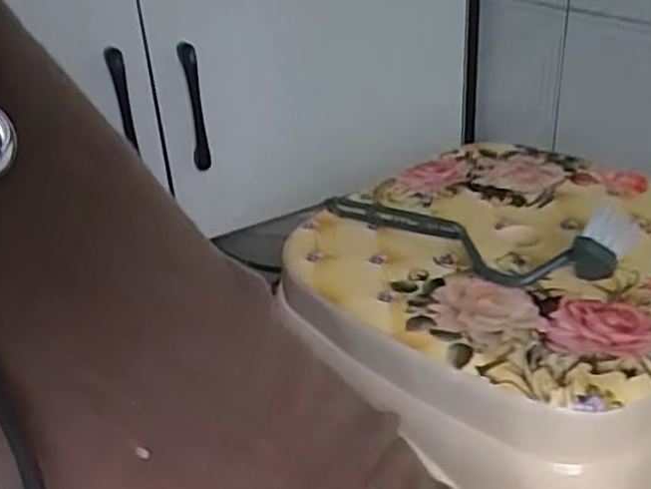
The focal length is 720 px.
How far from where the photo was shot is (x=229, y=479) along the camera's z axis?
8.91 inches

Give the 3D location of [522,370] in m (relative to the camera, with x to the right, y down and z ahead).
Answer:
(0.103, 0.066, 0.383)

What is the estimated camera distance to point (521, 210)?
55.0 cm

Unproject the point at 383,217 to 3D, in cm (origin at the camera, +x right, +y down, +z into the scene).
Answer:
(4.3, -2.0, 53.6)

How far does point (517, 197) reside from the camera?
566 mm

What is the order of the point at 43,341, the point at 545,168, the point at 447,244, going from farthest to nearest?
the point at 545,168 → the point at 447,244 → the point at 43,341

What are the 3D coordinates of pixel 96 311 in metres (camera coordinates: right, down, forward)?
(-0.066, 0.020, 0.207)

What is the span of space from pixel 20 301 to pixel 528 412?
270 mm

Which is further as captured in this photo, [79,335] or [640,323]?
[640,323]

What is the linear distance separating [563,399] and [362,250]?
0.184 metres

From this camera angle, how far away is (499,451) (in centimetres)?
39.7

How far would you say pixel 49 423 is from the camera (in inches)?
7.84

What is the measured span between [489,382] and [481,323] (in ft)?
0.155

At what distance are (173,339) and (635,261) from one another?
0.338 metres

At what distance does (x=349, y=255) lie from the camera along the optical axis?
50.1 cm

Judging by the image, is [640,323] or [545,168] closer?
[640,323]

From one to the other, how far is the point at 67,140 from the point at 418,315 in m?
0.276

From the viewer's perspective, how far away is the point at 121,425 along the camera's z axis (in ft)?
0.684

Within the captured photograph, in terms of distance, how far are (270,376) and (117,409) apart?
2.13 inches

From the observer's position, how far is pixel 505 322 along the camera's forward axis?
0.421 metres

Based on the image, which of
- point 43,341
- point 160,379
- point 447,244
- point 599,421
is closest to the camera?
point 43,341

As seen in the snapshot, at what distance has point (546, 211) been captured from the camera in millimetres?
540

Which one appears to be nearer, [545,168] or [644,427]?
[644,427]
